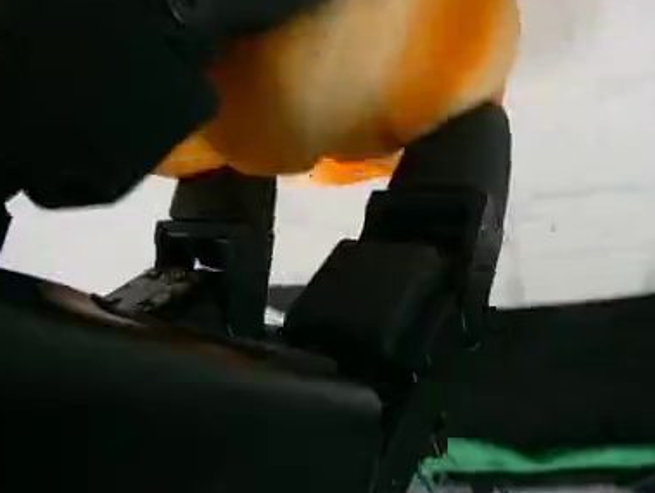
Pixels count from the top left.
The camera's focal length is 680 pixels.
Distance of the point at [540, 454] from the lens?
~739 mm

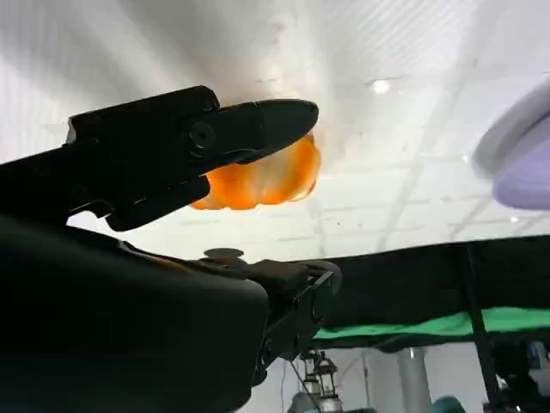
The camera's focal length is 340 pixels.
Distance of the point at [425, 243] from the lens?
~480 mm

